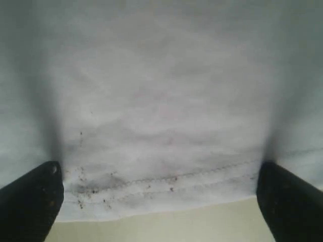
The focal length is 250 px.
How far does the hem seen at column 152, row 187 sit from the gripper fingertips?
roughly 1.0 centimetres

